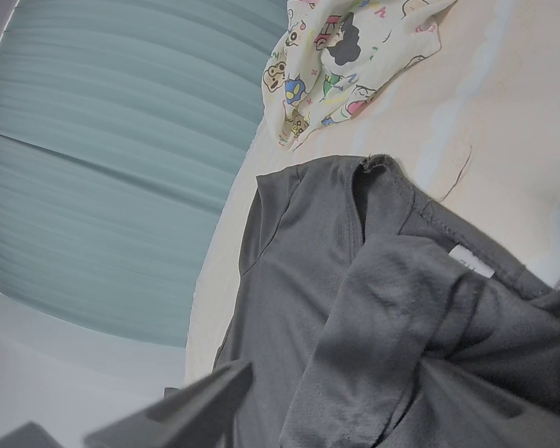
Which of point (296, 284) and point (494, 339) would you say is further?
point (296, 284)

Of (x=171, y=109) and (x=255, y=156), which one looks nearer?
(x=255, y=156)

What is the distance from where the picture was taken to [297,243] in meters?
0.202

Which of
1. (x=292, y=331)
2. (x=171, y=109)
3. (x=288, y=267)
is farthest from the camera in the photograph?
(x=171, y=109)

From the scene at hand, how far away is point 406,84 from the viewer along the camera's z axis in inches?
5.41

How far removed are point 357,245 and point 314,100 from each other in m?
0.218

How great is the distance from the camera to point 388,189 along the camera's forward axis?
116 mm

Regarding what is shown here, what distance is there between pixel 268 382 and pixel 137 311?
7.696ft

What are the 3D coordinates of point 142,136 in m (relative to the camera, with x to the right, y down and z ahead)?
(-0.915, -0.575, 1.321)

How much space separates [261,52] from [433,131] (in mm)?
1563

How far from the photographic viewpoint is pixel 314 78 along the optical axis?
23.0cm

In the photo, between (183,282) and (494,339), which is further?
(183,282)

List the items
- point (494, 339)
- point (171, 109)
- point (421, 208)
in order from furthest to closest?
1. point (171, 109)
2. point (421, 208)
3. point (494, 339)

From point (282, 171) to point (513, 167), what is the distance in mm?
252

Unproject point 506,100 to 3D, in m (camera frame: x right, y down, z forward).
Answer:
(0.103, -0.065, 0.062)

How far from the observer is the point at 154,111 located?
1.271m

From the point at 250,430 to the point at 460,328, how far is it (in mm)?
233

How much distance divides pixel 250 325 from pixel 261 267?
7.2cm

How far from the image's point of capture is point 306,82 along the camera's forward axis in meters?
0.235

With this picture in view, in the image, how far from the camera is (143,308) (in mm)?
1917

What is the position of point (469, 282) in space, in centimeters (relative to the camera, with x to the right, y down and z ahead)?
(6.5, 1.9, 5.5)

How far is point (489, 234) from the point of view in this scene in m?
0.060

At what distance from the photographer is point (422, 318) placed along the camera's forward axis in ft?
0.215
